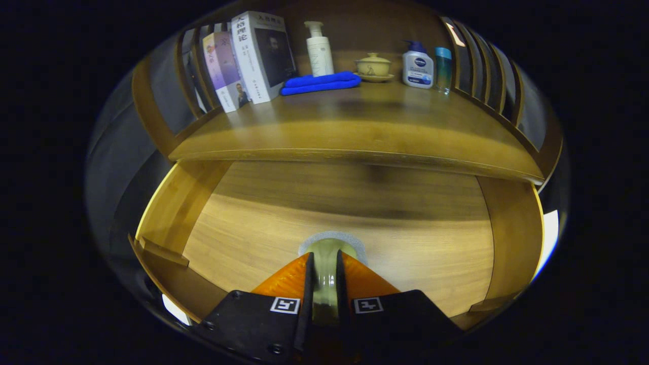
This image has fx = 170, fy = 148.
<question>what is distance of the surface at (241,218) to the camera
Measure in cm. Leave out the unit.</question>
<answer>20.9</answer>
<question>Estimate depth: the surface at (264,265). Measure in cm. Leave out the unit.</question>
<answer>16.4</answer>
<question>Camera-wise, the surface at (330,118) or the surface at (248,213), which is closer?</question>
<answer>surface at (330,118)</answer>
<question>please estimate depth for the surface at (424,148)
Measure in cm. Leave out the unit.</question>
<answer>10.1</answer>
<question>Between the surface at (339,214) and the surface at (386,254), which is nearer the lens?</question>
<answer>surface at (386,254)</answer>
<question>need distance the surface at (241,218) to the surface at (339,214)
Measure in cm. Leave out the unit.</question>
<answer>13.8</answer>
